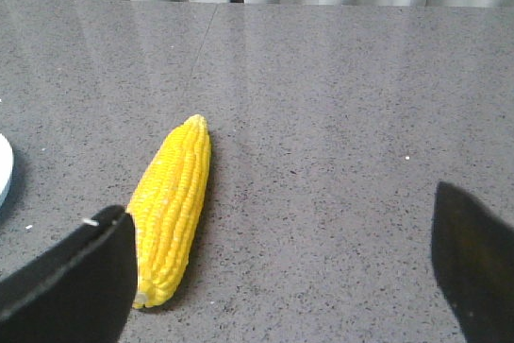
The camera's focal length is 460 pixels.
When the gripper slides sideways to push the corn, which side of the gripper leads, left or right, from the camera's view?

Left.

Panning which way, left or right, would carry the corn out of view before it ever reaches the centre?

Right.

